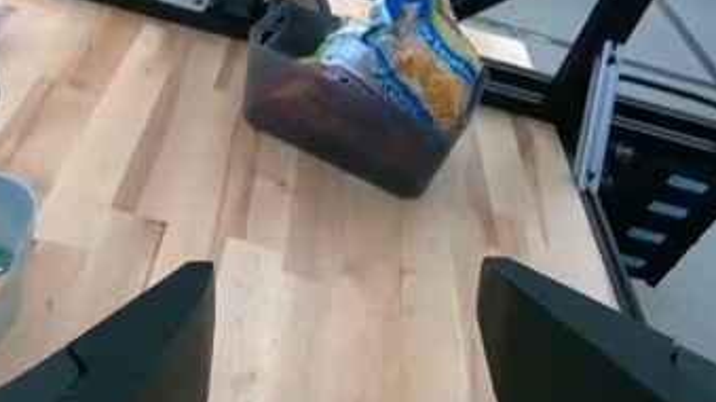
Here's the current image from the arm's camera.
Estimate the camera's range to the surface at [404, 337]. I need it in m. 0.482 m.
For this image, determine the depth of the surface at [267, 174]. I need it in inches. Approximately 22.1 in.
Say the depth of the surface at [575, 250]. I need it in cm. The surface at [575, 250] sits about 61.4 cm away.
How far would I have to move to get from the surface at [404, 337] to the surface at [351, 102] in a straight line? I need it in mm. ~192 mm
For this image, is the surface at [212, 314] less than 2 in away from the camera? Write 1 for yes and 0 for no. 0
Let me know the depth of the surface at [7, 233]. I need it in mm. The camera is 377 mm from the surface at [7, 233].
